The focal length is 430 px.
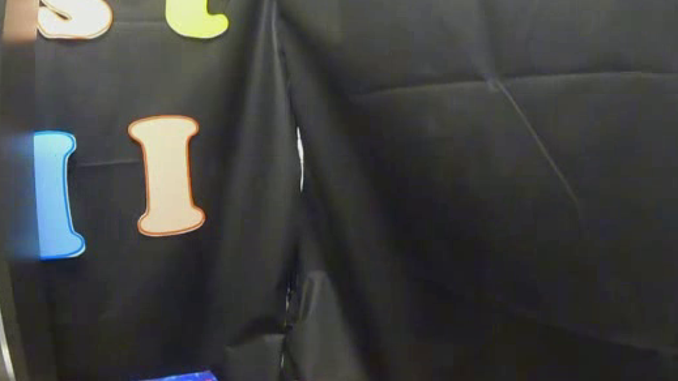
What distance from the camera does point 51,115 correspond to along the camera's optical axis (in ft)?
2.32

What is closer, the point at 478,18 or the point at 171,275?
the point at 478,18

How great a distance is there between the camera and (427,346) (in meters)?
0.73

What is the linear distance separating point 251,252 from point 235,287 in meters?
0.11

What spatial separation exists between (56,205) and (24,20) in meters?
0.49

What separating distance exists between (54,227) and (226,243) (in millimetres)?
419

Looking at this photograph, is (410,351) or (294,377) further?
(294,377)

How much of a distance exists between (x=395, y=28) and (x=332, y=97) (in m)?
0.24

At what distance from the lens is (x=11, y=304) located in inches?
10.99

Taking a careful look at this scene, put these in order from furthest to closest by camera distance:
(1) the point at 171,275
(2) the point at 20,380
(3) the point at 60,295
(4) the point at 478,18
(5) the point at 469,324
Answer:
(1) the point at 171,275 → (3) the point at 60,295 → (5) the point at 469,324 → (4) the point at 478,18 → (2) the point at 20,380

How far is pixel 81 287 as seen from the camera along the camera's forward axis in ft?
2.52

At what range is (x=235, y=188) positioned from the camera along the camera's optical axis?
986 millimetres

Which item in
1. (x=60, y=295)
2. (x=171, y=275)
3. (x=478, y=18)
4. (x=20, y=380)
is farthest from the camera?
(x=171, y=275)

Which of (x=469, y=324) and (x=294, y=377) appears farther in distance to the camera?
(x=294, y=377)

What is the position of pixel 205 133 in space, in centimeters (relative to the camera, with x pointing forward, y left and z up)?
(93.8, 30.5, 15.4)

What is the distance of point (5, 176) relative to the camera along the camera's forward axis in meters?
0.30

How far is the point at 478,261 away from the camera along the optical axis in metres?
0.64

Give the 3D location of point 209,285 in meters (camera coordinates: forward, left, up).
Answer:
(0.976, 0.312, -0.267)

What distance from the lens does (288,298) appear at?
1.02 m

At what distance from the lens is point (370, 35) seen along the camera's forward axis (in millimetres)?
760

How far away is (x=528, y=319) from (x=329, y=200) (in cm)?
51.4

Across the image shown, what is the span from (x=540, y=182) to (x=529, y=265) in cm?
13.2

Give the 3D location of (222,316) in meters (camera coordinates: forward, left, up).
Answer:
(0.991, 0.281, -0.365)
